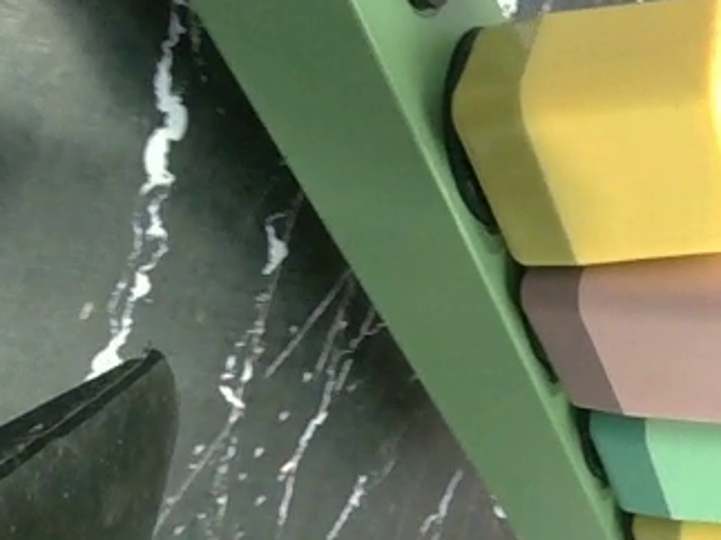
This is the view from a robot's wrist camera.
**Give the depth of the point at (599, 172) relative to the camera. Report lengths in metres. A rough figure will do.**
roughly 0.16 metres

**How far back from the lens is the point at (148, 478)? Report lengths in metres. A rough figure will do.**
roughly 0.14 metres

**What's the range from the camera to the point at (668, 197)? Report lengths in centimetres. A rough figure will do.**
roughly 16 centimetres

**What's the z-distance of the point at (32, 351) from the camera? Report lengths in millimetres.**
roughly 189 millimetres

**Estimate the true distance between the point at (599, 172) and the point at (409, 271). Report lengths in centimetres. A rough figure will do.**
roughly 4 centimetres

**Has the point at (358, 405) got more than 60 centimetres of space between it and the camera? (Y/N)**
N

